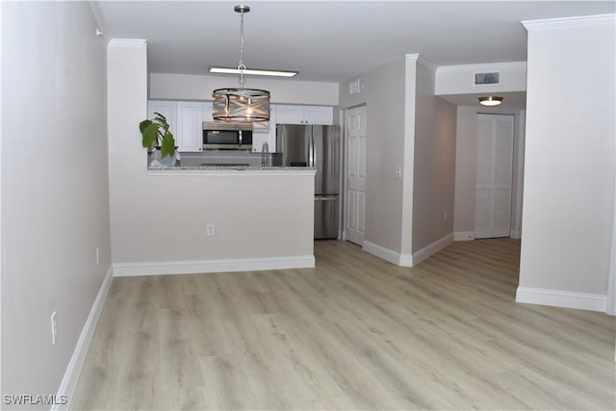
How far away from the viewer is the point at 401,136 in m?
5.93

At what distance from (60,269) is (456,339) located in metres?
2.46

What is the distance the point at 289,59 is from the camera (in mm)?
6023

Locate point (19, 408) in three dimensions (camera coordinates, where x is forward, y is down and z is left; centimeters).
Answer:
(170, 65, 92)

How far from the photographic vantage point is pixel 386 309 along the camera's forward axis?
4.23 metres

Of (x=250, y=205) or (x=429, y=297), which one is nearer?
(x=429, y=297)

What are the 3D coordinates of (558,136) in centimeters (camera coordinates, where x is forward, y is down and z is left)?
(427, -56, -201)

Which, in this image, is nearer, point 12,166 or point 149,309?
point 12,166

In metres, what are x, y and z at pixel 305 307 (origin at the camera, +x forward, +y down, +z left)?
(4.25, 0.81, 0.02)

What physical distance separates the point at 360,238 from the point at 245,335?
388 centimetres

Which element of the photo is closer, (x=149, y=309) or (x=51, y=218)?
(x=51, y=218)

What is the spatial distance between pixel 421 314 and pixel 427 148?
2711 millimetres

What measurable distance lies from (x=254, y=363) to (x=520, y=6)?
313cm

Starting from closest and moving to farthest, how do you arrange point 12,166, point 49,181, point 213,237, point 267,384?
1. point 12,166
2. point 49,181
3. point 267,384
4. point 213,237

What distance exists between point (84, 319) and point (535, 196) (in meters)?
3.51

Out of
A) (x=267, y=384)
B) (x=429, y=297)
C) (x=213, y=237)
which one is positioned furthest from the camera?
(x=213, y=237)

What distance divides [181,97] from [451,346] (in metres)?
5.27

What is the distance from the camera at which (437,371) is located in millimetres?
2986

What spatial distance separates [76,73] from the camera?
126 inches

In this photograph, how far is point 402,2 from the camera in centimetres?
386

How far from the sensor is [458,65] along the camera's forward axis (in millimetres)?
6277

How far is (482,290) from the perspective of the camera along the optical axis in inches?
193

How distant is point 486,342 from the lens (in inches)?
137
